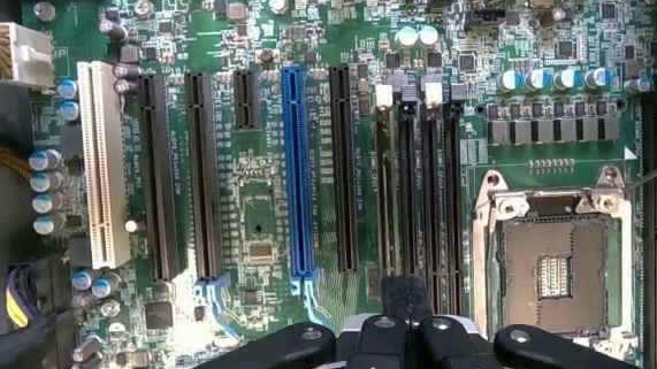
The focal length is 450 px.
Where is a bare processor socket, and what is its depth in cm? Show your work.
Pixel: (555, 267)
Endpoints: (474, 266), (631, 262)
Apparent span = sqrt((631 - 474)**2 + (266 - 262)**2) = 157 px
True span ~ 7.7 cm
Distance from the camera = focal length * true span / apparent span = 450 * 7.7 / 157 = 22.1 cm
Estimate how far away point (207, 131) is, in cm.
19.9
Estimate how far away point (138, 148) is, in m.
0.201
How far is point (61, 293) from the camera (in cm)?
19.3
